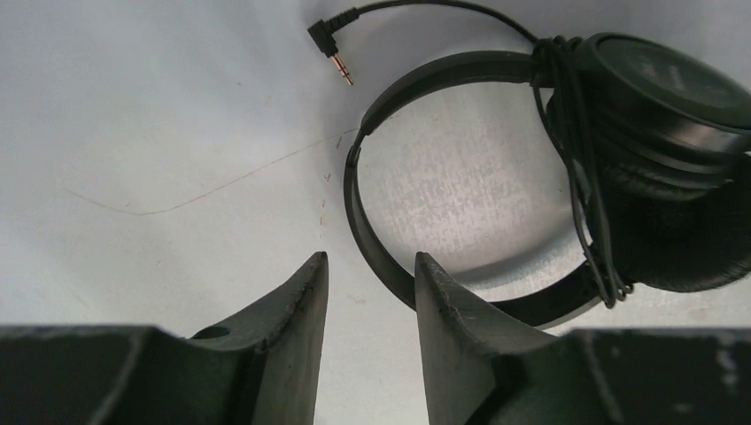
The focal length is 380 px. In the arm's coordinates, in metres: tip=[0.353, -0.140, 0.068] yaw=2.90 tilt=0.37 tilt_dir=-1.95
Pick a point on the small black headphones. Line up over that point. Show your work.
Small black headphones: pixel (645, 115)
Spot straight below the gripper: (367, 192)
Gap right in the picture ~ 0.089 m
Gap up in the picture ~ 0.056 m
Picture right, in the arm's axes = (cos(yaw), sin(yaw)) = (cos(2.90), sin(2.90)) = (-0.971, 0.239)
Picture up, in the arm's axes = (-sin(yaw), cos(yaw)) = (-0.239, -0.971)
Move = gap right * picture right + gap up * picture up = 0.089 * (-0.971, 0.239) + 0.056 * (-0.239, -0.971) = (-0.100, -0.033) m
Target = tip + move = (0.353, -0.140) + (-0.100, -0.033) = (0.253, -0.173) m
Length of the move = sqrt((-0.100)**2 + (-0.033)**2) = 0.105 m
Already lined up (within 0.02 m)? 0.105 >= 0.02, so no
